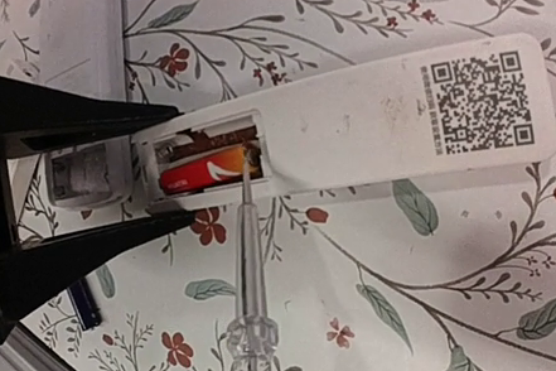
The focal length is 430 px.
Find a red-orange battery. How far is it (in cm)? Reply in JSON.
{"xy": [217, 168], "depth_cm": 14.7}
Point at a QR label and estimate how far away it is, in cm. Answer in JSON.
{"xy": [478, 102], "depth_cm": 10.0}
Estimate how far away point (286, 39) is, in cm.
15.0
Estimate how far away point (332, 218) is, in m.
0.15
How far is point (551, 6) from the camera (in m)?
0.10
